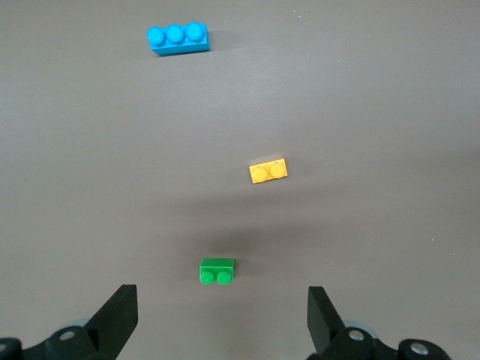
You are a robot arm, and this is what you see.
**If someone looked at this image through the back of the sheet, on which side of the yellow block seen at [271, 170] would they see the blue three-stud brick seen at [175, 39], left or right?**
right

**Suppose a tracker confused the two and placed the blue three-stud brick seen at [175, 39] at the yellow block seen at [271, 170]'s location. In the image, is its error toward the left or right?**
right

